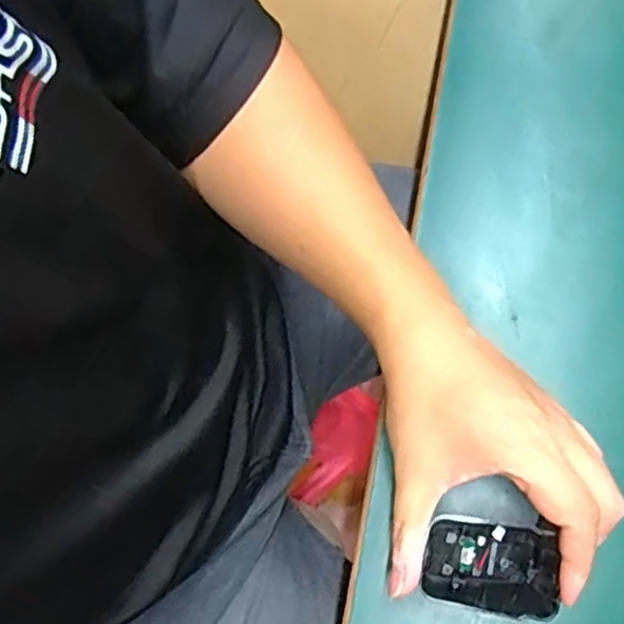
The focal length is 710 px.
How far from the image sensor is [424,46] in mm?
617

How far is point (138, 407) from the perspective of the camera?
383 millimetres

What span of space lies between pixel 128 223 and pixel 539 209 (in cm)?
24.1

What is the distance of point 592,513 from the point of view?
30.7cm

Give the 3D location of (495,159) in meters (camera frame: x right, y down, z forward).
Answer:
(0.118, -0.094, 0.441)

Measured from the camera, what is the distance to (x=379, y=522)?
387 mm

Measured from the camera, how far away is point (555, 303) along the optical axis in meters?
0.411

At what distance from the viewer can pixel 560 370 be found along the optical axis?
0.412 metres

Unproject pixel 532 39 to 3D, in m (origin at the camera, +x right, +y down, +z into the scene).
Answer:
(0.144, -0.172, 0.450)

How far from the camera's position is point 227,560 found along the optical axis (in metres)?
0.514

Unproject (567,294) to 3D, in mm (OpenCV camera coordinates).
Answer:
(157, -10, 412)

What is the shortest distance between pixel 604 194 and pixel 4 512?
358mm

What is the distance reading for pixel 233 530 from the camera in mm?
519

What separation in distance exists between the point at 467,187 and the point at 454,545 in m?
0.219

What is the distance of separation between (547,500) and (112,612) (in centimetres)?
27.4

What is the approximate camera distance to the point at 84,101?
0.998 feet

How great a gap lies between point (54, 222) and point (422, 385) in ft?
0.564
